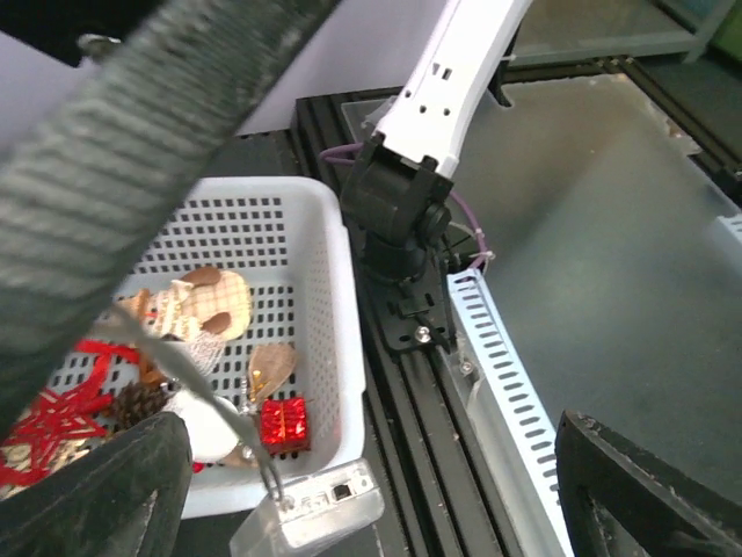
> Horizontal alignment with the basket at (274, 231) requires moving which way, left or right?
1) right
2) left
2
> From fingertips to the brown pine cone at (140, 400), what's the distance?
1) 23.0 inches
2) 42.2 inches
3) 12.6 inches
3
> What's the remaining forward stroke to the basket at (274, 231)?
1) 13.1 inches
2) 25.4 inches
1
